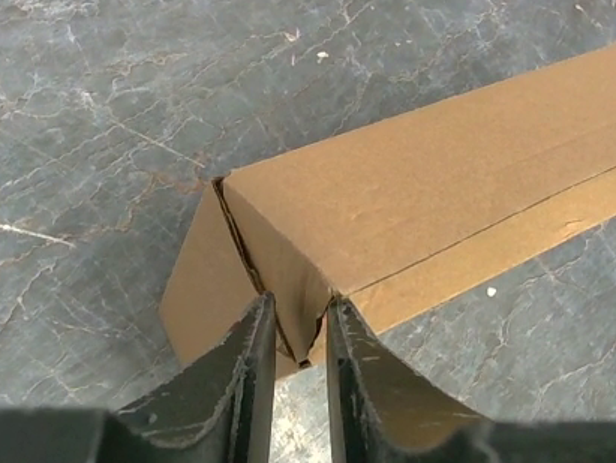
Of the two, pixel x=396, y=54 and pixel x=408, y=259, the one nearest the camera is pixel x=408, y=259.
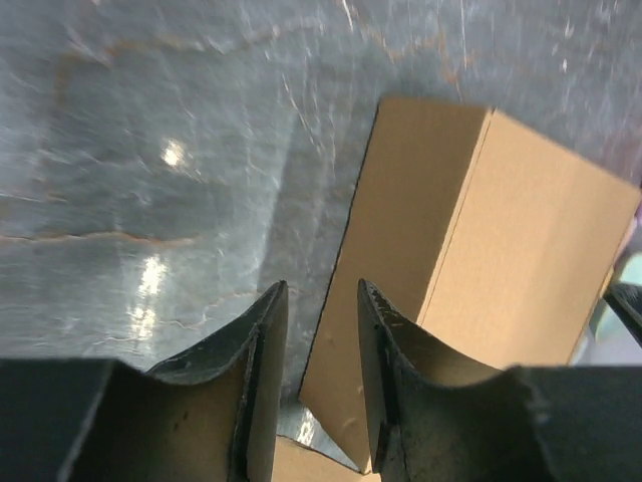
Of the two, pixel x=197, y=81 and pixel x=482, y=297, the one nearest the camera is pixel x=197, y=81.
